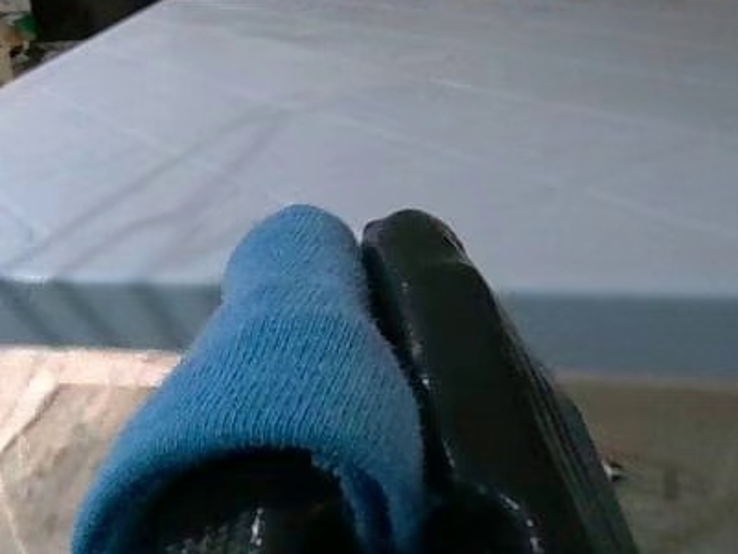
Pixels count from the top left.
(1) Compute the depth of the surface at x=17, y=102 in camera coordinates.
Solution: Approx. 57.4 centimeters
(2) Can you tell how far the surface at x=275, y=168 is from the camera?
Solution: Approx. 42.2 centimeters
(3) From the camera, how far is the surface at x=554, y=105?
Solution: Approx. 49.9 centimeters
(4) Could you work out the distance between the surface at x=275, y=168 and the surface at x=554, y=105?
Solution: Approx. 19.9 centimeters
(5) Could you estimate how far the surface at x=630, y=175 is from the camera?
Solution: Approx. 39.6 centimeters
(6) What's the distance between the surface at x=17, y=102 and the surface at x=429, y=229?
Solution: Approx. 57.9 centimeters
